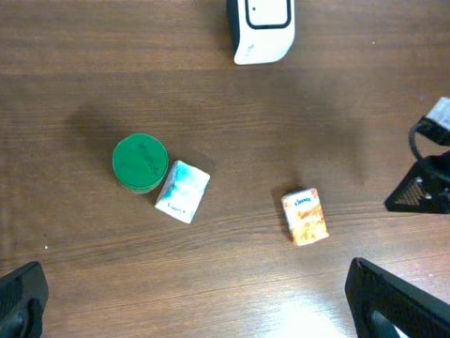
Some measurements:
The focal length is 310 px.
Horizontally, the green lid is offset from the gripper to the left.
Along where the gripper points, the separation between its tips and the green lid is 26.0 cm.
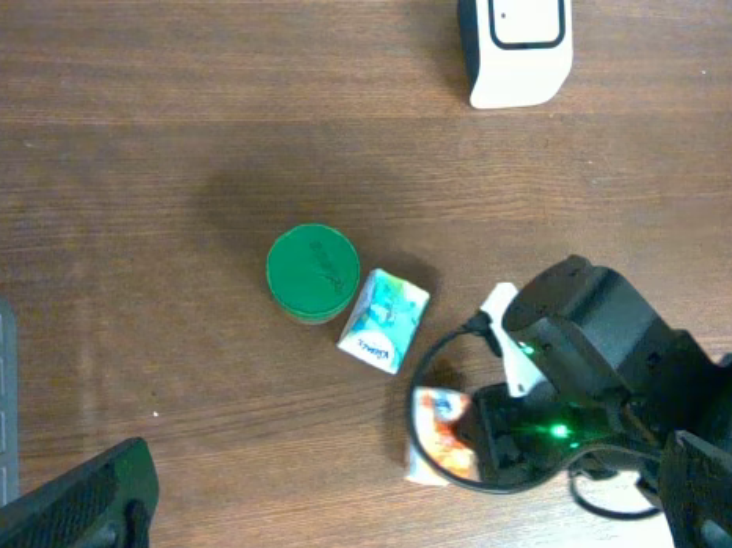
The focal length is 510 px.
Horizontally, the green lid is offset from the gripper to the left.
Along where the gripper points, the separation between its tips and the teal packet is 29.9 cm.
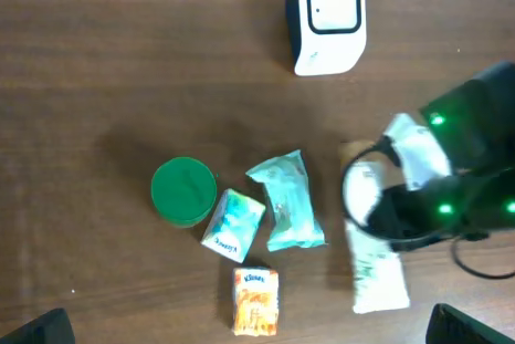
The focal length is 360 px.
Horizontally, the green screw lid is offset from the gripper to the left.
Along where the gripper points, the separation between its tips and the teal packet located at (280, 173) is 32.5 cm.
